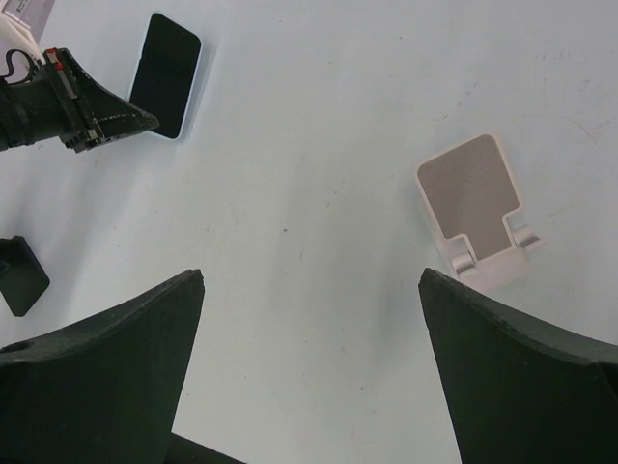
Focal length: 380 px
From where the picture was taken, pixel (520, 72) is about 0.388 m away.
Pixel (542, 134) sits 0.367 m from the camera.
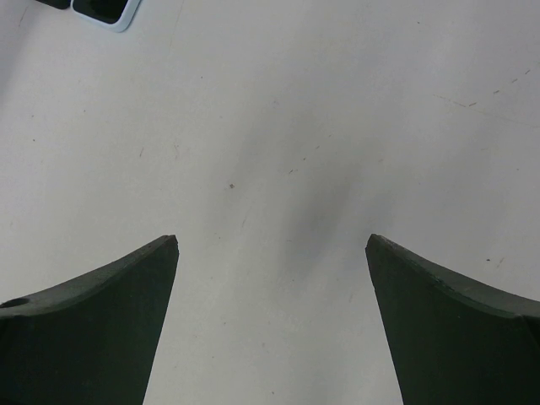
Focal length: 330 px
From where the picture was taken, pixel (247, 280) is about 0.299 m away.
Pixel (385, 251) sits 0.127 m from the camera.
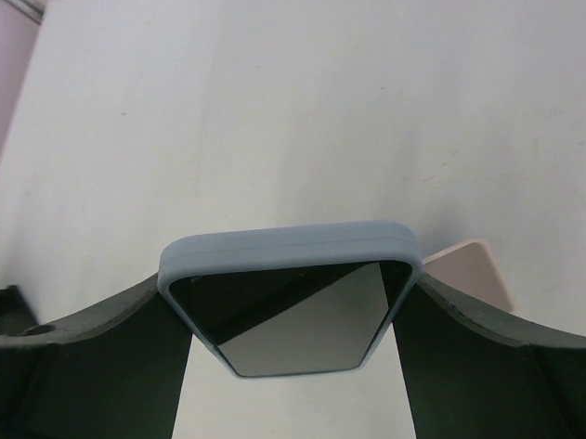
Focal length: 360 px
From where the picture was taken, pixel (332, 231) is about 0.103 m away.
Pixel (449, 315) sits 0.086 m from the camera.
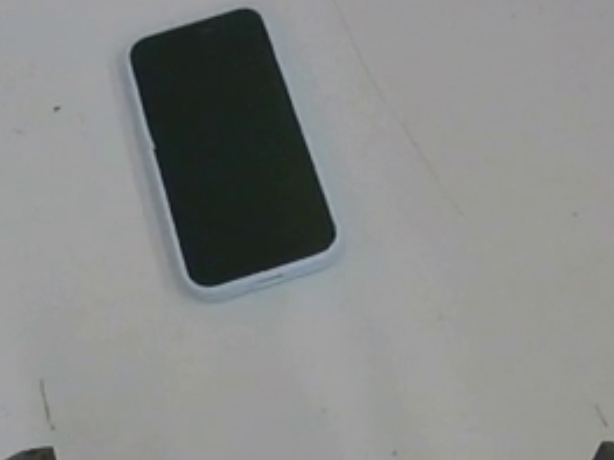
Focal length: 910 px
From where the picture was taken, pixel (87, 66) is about 0.491 m away.
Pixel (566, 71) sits 0.464 m from the camera.
